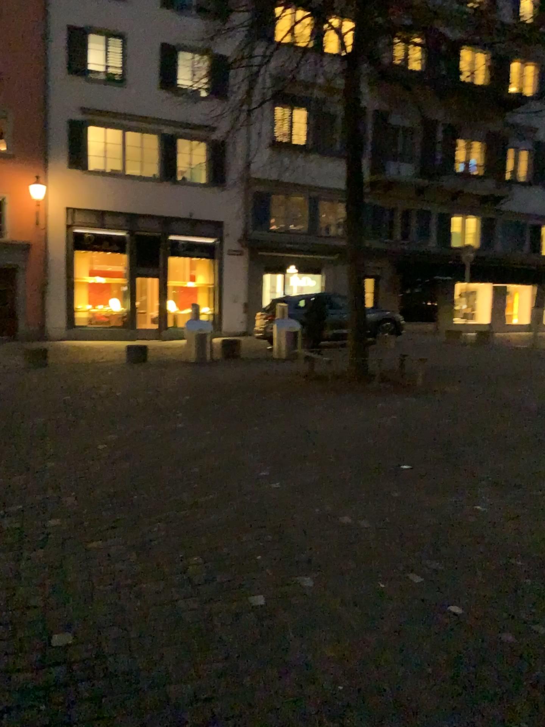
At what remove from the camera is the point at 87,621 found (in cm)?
238

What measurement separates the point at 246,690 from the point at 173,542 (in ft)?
3.99

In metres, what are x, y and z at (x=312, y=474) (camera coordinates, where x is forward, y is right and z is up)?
(4.43, 0.30, -0.87)

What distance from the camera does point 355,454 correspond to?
498 cm

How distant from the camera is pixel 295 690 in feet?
6.59

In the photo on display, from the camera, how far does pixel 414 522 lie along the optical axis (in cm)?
351

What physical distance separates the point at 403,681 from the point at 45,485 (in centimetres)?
277

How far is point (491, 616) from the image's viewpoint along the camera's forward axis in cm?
249

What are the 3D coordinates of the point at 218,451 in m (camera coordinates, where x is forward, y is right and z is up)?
(4.95, -0.43, -0.79)

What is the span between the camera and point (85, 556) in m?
2.95

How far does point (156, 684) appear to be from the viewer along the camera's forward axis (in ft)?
6.66

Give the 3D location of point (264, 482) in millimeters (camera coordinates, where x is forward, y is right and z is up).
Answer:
(4207, -52, -890)

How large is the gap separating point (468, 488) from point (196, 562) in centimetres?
214

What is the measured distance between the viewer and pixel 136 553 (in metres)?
2.99

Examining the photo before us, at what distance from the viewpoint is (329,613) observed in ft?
8.18

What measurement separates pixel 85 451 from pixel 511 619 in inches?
133

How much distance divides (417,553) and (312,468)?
156 cm
